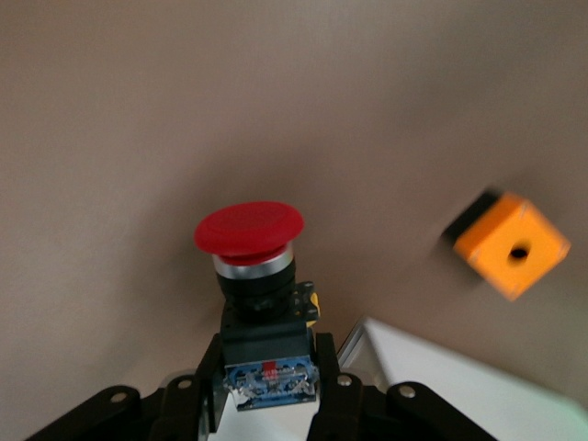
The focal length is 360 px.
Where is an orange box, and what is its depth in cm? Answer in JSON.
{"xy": [511, 244], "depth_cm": 34.4}
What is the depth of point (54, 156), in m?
0.357
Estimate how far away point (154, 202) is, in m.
0.377
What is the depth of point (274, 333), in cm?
13.0
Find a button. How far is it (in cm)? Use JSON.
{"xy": [254, 276], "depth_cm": 12.2}
